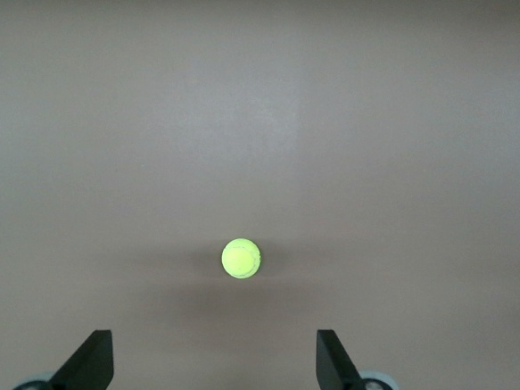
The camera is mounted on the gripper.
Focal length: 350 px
> Tell me the distance from the camera to the ball.
A. 0.954 meters B. 0.560 meters
B
> Relative to my gripper, is the ball on the left or the right?
A. right B. left
A
